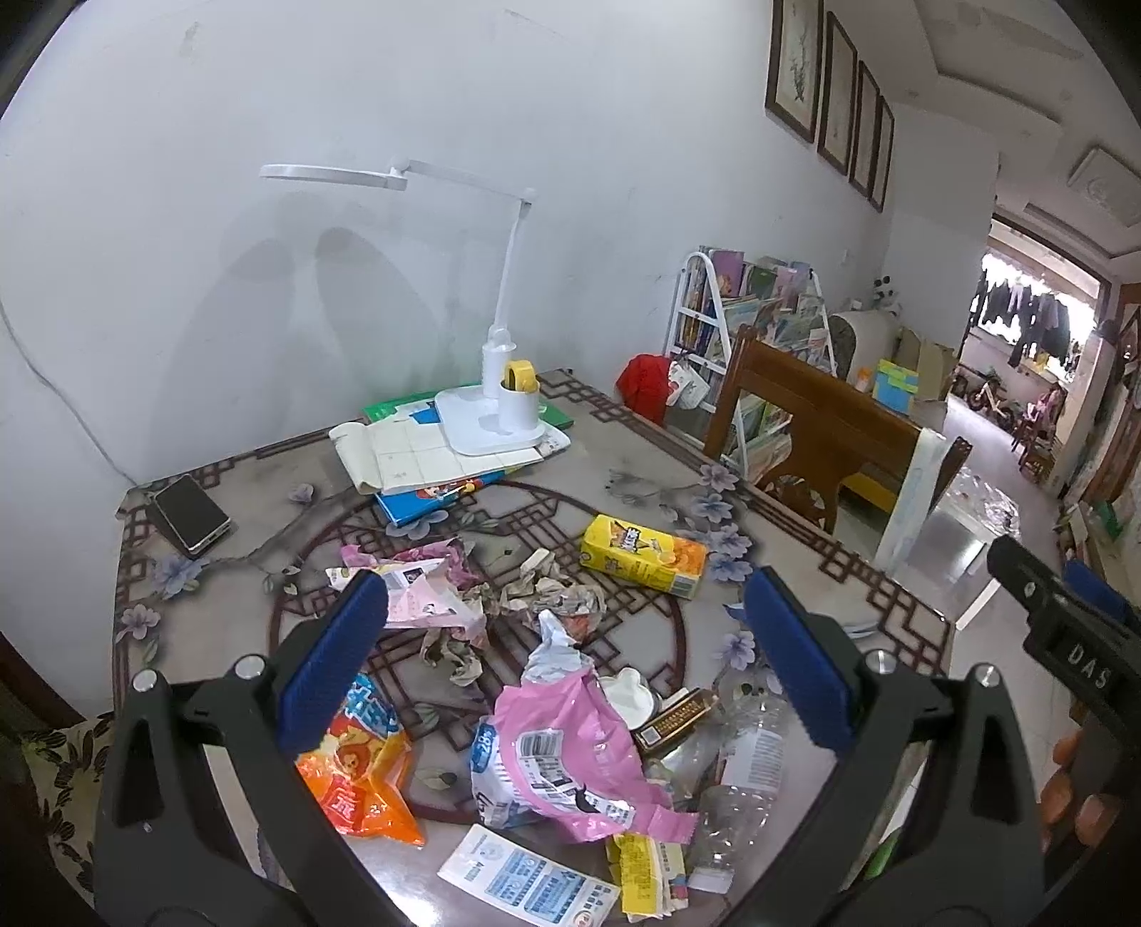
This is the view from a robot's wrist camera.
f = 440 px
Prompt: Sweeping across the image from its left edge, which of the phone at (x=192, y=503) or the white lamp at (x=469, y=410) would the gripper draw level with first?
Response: The phone.

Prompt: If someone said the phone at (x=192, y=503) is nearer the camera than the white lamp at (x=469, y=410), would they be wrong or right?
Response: Right.

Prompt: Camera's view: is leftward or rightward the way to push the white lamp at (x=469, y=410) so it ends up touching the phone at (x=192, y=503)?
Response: Leftward.

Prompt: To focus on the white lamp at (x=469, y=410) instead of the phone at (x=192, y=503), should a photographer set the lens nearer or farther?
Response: Farther.

